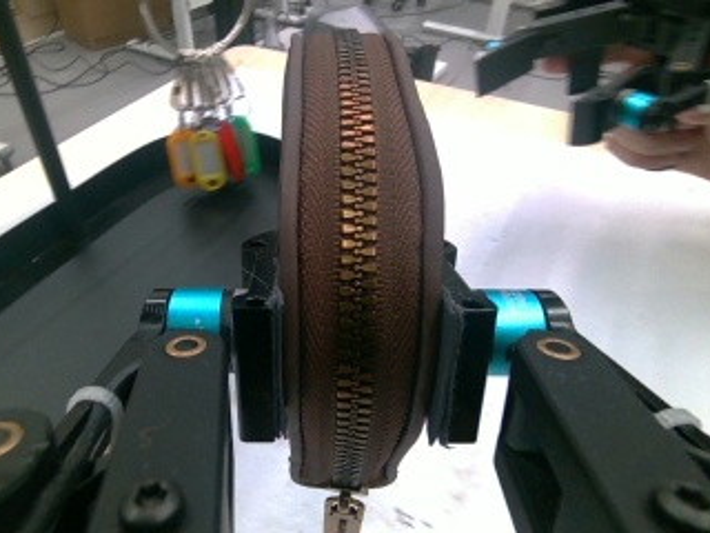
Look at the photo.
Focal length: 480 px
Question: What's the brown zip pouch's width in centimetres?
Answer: 2.8 centimeters

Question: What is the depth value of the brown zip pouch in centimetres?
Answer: 8.1 centimeters

